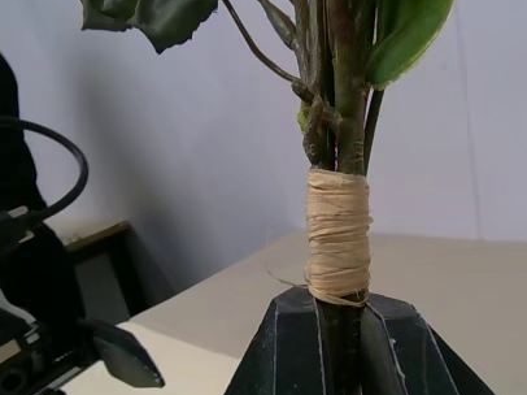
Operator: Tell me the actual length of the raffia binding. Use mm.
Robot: 23mm
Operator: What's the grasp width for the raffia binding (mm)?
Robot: 11mm
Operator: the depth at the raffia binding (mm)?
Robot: 90mm
